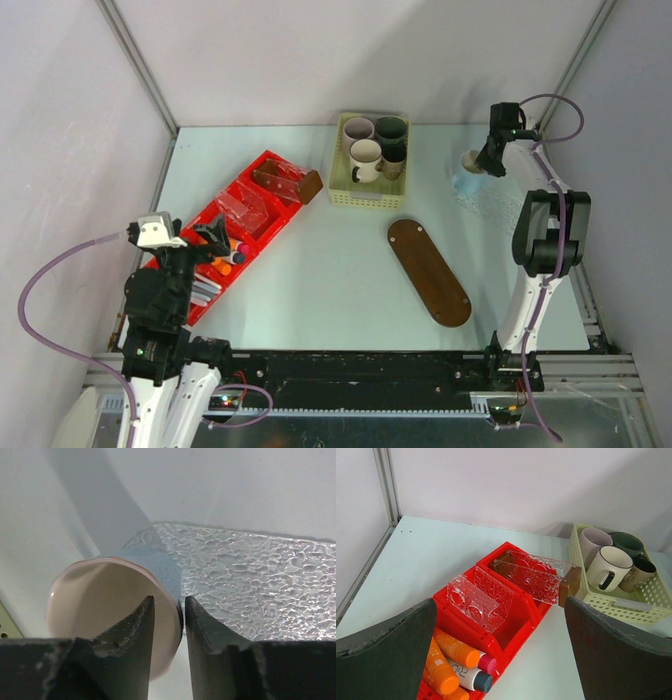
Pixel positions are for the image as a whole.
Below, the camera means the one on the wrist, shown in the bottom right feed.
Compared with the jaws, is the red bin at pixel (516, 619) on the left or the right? right
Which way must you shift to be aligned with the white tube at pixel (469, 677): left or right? left
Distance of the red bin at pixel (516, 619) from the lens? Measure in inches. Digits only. 18.9
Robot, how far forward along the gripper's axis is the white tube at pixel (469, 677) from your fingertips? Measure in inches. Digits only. 0.7
